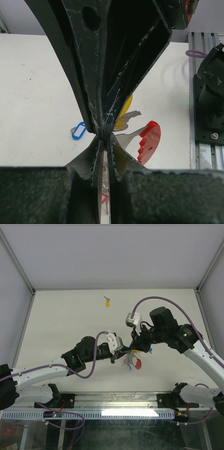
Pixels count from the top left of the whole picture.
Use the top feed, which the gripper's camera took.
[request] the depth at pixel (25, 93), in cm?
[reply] 49.5 cm.
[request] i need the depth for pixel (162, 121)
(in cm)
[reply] 41.3 cm.
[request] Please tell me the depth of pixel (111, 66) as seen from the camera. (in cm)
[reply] 10.1 cm.
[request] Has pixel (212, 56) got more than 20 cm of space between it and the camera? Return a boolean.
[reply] True
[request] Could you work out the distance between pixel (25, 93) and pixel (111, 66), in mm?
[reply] 461 mm.
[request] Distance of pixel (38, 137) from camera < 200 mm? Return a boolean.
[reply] False
